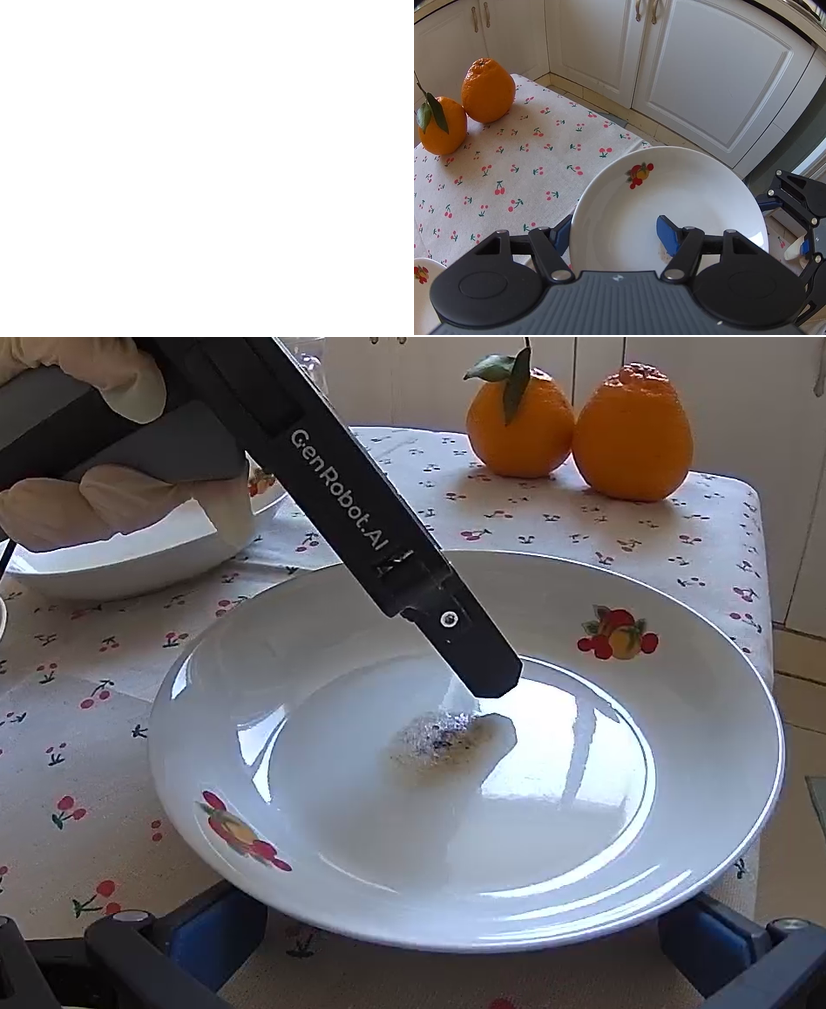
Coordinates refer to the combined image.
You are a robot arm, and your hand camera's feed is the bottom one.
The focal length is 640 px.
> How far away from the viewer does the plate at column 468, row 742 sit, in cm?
It's about 18.0 cm away.
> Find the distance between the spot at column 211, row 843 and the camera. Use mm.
Close to 122 mm.
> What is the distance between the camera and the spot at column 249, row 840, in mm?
Maybe 137 mm.
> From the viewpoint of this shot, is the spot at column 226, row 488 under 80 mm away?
No.
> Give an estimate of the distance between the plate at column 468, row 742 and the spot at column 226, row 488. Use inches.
My estimate is 4.0 in.
